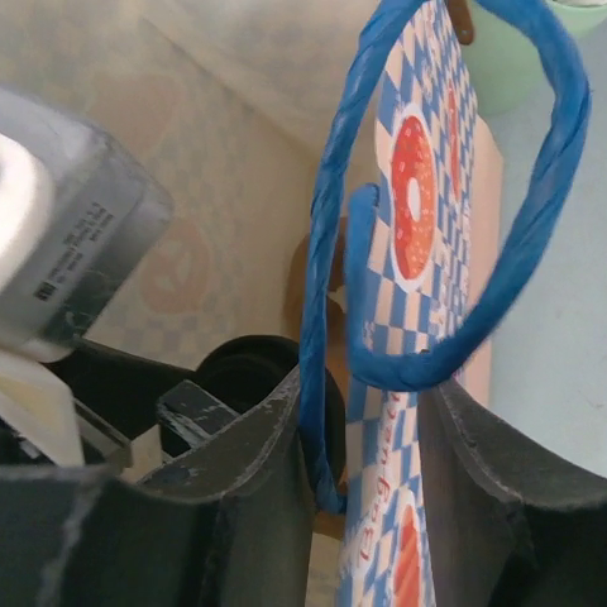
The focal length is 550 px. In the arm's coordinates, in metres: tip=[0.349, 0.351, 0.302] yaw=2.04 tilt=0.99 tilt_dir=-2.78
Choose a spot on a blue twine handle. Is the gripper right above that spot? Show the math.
Blue twine handle: at (412, 372)
Where the gripper would land: (369, 365)
Offset right in the image ≈ 0.002 m
Offset up in the image ≈ 0.000 m
Image right, in the arm's axes = (cos(yaw), sin(yaw)) = (cos(2.04), sin(2.04)) = (-0.452, 0.892)
Image up, in the arm's axes = (-sin(yaw), cos(yaw)) = (-0.892, -0.452)
Move = offset right · image right + offset up · image up = 0.002 · (-0.452, 0.892) + 0.000 · (-0.892, -0.452) = (-0.001, 0.002) m
Target = tip + move = (0.349, 0.351) + (-0.001, 0.002) = (0.348, 0.353) m
Distance to move = √((-0.001)² + 0.002²) = 0.002 m
Lined up (within 0.02 m)? 0.002 < 0.02, so yes
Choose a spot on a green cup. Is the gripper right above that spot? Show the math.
Green cup: at (502, 56)
Where the gripper would land: (369, 365)
Offset right in the image ≈ 0.125 m
Offset up in the image ≈ 0.210 m
Image right, in the arm's axes = (cos(yaw), sin(yaw)) = (cos(2.04), sin(2.04)) = (-0.452, 0.892)
Image up, in the arm's axes = (-sin(yaw), cos(yaw)) = (-0.892, -0.452)
Move = offset right · image right + offset up · image up = 0.125 · (-0.452, 0.892) + 0.210 · (-0.892, -0.452) = (-0.244, 0.017) m
Target = tip + move = (0.349, 0.351) + (-0.244, 0.017) = (0.105, 0.368) m
Distance to move = √((-0.244)² + 0.017²) = 0.245 m
Lined up (within 0.02 m)? 0.245 ≥ 0.02, so no
